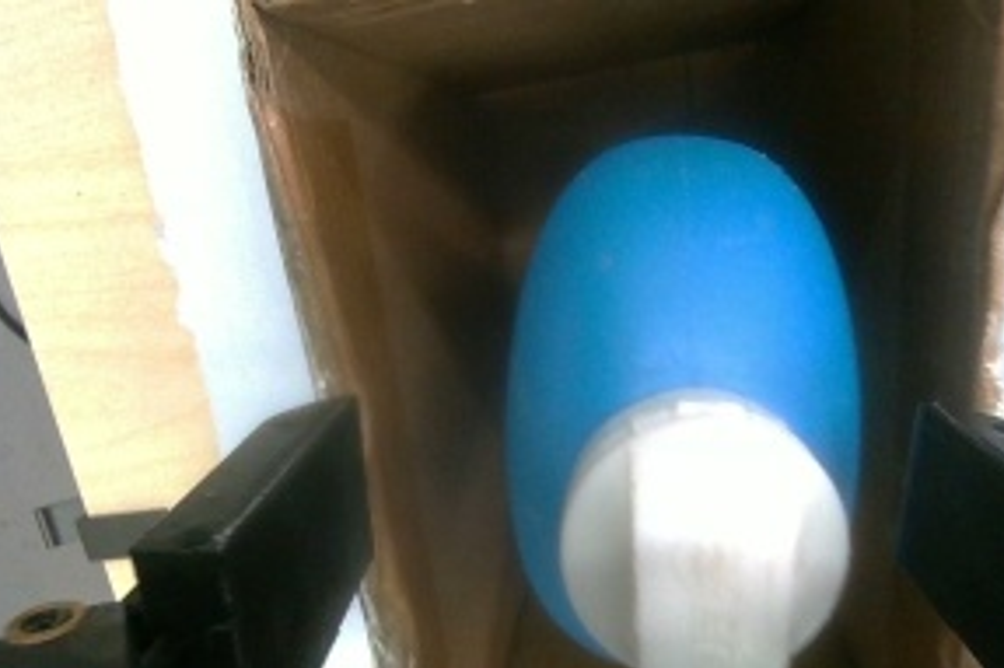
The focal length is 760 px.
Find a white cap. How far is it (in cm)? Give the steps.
Position in the image: (704, 515)
Endpoints: (609, 424), (788, 656)
Size in pixels = √((788 - 609)² + (656 - 424)²) = 293 px
Physical size ≈ 3.0 cm
Distance = focal length · physical size / size in pixels = 760 · 3.0 / 293 = 7.8 cm
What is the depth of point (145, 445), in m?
0.322
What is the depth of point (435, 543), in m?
0.149
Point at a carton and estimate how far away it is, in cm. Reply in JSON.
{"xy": [505, 106], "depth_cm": 25.1}
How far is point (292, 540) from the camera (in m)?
0.078
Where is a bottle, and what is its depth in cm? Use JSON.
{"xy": [687, 361], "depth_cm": 8.2}
